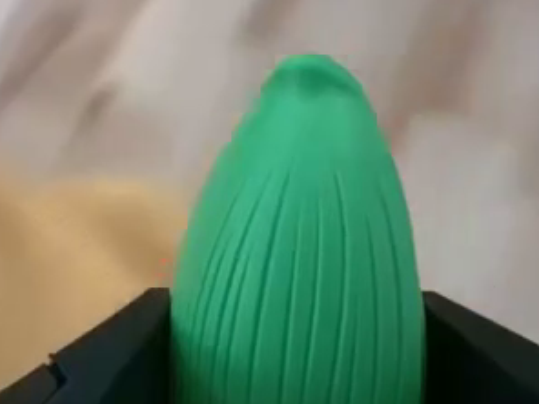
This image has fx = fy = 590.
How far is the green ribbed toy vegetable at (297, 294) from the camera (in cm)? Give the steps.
True size: about 3.9 cm
Edges: (172, 294), (421, 294)
Size in the image = 421 - 172 = 249 px
Depth = focal length * true size / size in the image = 590 * 3.9 / 249 = 9.2 cm
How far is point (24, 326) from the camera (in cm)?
20.8
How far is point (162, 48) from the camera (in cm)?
27.2
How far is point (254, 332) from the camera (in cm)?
8.5
